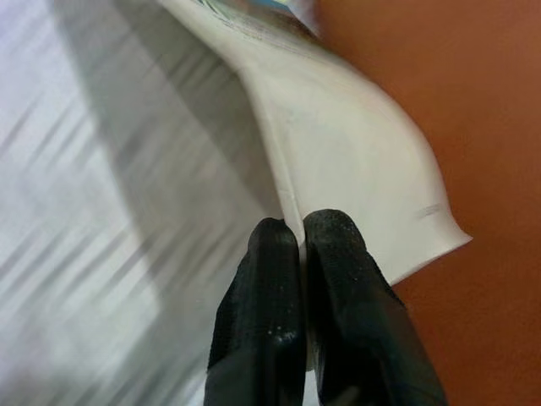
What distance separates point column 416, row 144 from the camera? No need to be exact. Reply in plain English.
The distance from the camera to point column 416, row 144 is 9 inches.

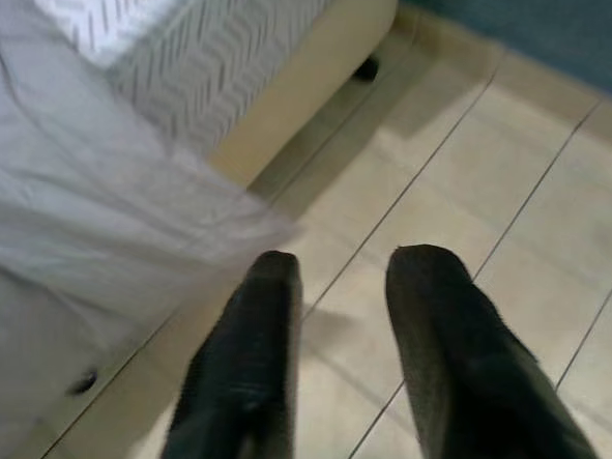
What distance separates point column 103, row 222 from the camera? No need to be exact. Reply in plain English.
The distance from the camera to point column 103, row 222 is 15 inches.

